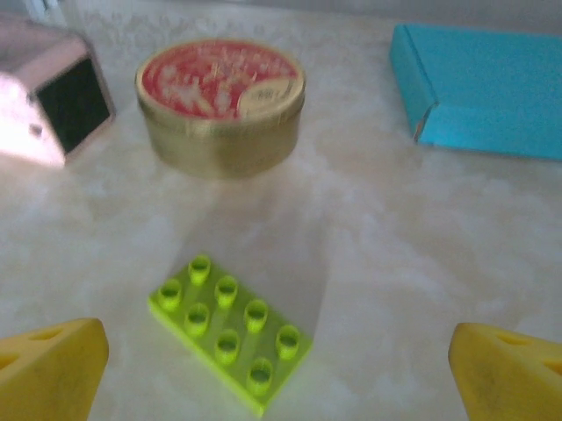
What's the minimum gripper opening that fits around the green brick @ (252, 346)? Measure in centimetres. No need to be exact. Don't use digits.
Three centimetres.
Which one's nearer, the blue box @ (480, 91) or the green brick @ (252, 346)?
The green brick.
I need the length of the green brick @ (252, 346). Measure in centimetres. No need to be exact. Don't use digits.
Six centimetres.
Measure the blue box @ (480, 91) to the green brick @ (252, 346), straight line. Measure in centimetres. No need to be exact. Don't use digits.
Twenty-two centimetres.
